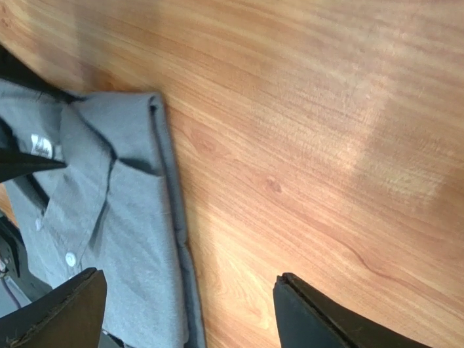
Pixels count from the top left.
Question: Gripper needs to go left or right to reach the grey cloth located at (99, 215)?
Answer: left

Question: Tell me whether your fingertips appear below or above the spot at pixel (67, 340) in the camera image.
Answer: above

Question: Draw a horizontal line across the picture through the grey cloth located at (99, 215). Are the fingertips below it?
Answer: yes

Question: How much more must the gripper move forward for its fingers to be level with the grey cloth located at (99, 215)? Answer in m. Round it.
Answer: 0.12

